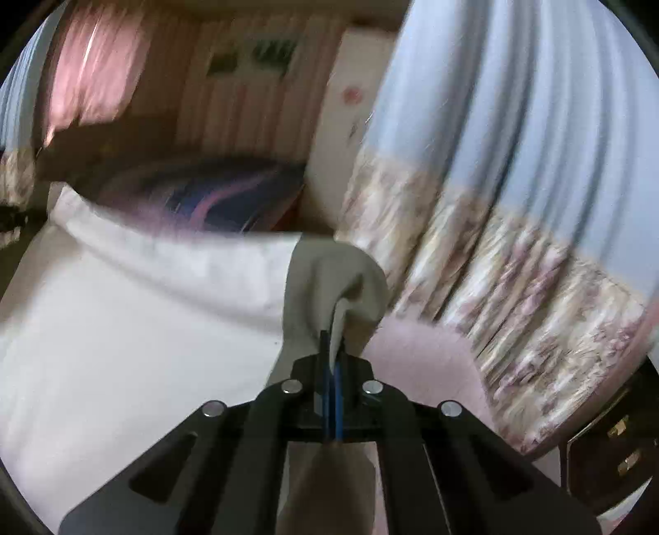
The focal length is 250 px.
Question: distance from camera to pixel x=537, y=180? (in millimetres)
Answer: 292 millimetres

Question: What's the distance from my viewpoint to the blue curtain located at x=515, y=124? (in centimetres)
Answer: 27.2 centimetres

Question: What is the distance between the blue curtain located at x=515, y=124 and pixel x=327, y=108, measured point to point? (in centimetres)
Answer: 222.5 centimetres

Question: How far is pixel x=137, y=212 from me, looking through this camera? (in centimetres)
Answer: 117.4 centimetres

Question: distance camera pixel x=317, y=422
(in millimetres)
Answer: 69 millimetres

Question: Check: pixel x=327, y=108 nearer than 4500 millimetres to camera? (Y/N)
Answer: Y

